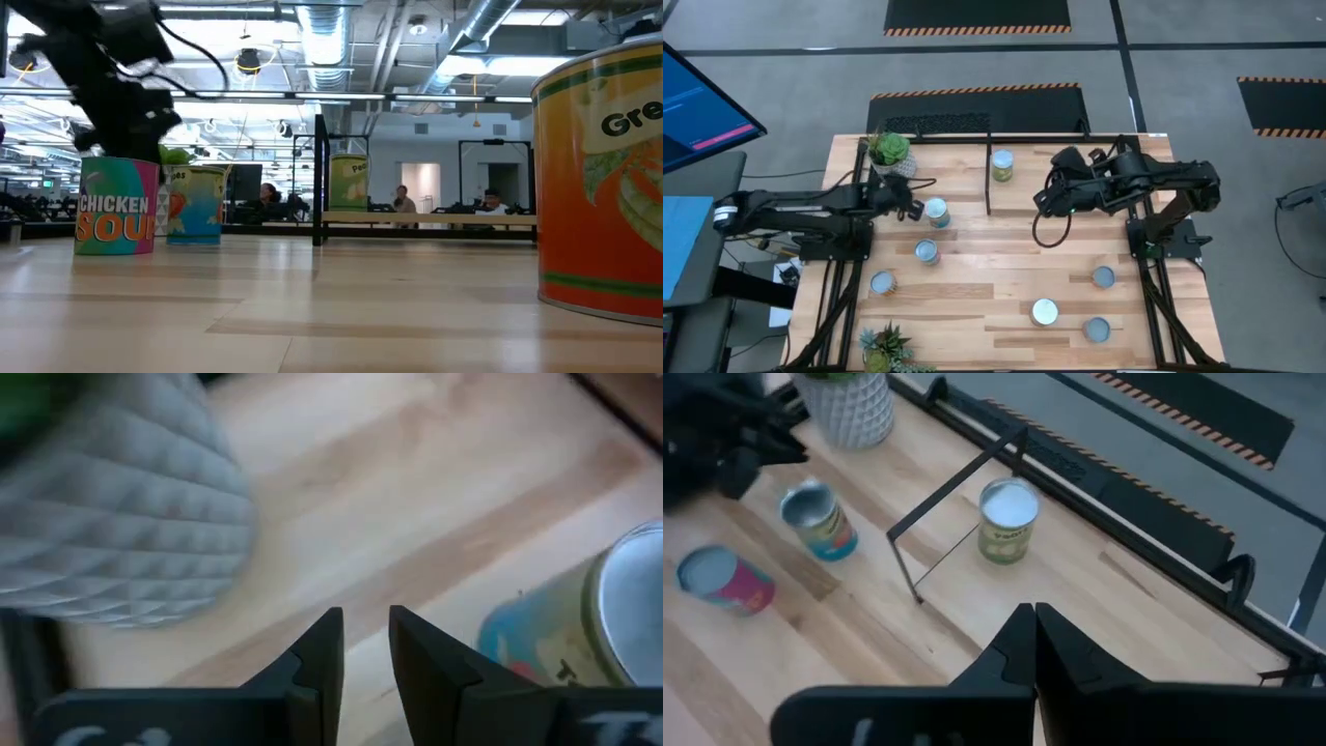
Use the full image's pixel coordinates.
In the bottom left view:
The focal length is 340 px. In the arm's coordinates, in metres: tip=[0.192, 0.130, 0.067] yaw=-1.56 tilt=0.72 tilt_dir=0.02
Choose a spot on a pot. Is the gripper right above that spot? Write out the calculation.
Pot: pixel (115, 519)
Where the gripper would land: (354, 652)
Error right in the picture ≈ -0.082 m
Error up in the picture ≈ 0.031 m
Picture right, in the arm's axes = (cos(yaw), sin(yaw)) = (cos(-1.56), sin(-1.56)) = (0.011, -1.000)
Picture up, in the arm's axes = (-sin(yaw), cos(yaw)) = (1.000, 0.011)
Move = error right × picture right + error up × picture up = -0.082 × (0.011, -1.000) + 0.031 × (1.000, 0.011) = (0.030, 0.082) m
Target = tip + move = (0.192, 0.130) + (0.030, 0.082) = (0.222, 0.212) m
Length of the move = √(0.030² + 0.082²) = 0.087 m
Lined up (within 0.02 m)? 0.087 ≥ 0.02, so no
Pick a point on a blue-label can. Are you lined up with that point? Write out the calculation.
Blue-label can: pixel (580, 633)
Where the gripper would land: (354, 652)
Error right in the picture ≈ 0.068 m
Error up in the picture ≈ -0.005 m (as if seen from straight overhead; perspective puts the point's pixel above the landing spot)
Picture right, in the arm's axes = (cos(yaw), sin(yaw)) = (cos(-1.56), sin(-1.56)) = (0.011, -1.000)
Picture up, in the arm's axes = (-sin(yaw), cos(yaw)) = (1.000, 0.011)
Move = error right × picture right + error up × picture up = 0.068 × (0.011, -1.000) + (-0.005) × (1.000, 0.011) = (-0.004, -0.068) m
Target = tip + move = (0.192, 0.130) + (-0.004, -0.068) = (0.188, 0.062) m
Length of the move = √((-0.004)² + (-0.068)²) = 0.068 m
Lined up (within 0.02 m)? 0.068 ≥ 0.02, so no
